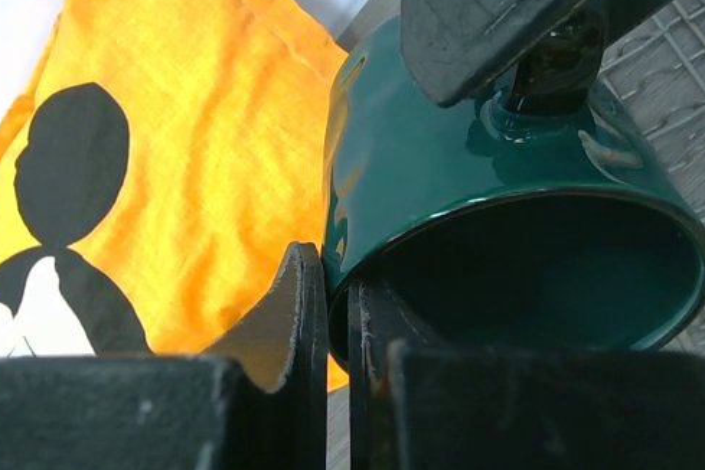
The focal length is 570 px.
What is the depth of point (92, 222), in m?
0.42
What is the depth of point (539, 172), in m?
0.10
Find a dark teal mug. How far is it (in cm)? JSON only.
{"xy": [541, 232], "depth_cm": 16.4}
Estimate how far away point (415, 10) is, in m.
0.09
